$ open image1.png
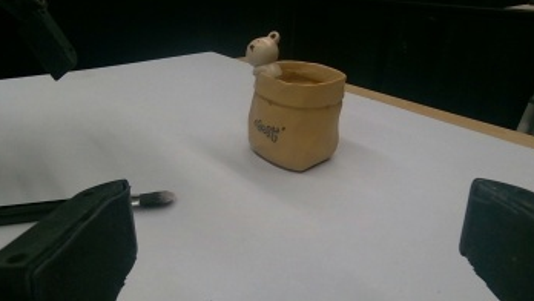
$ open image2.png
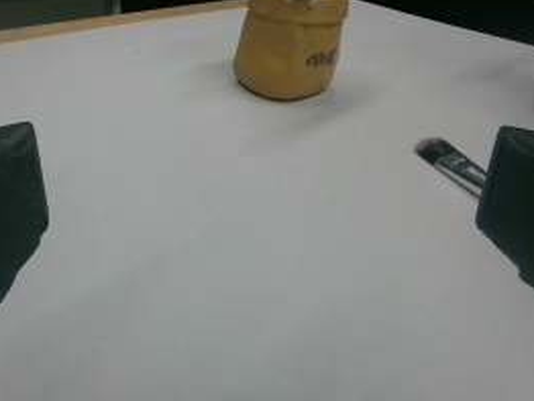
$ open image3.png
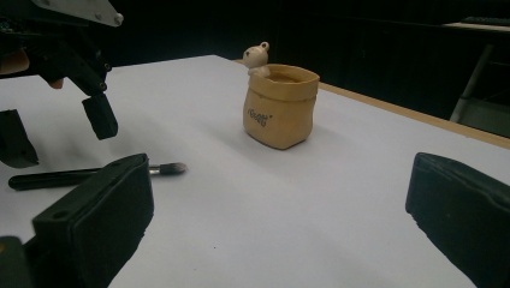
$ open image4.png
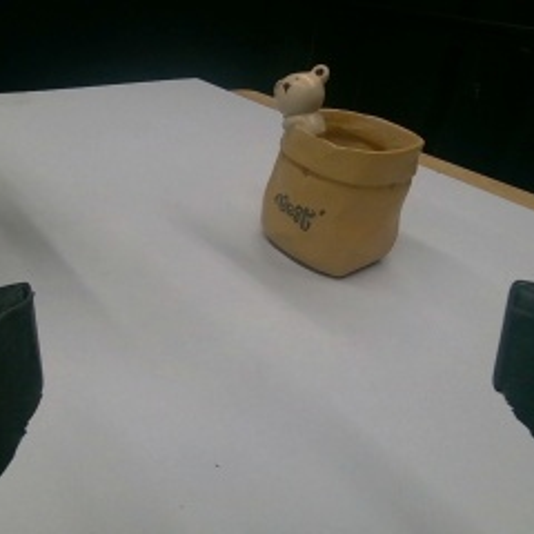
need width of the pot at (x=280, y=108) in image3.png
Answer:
7.6 centimetres
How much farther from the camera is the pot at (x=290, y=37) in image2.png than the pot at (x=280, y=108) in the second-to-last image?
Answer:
4.7 centimetres
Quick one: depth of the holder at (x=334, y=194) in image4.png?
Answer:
25.9 centimetres
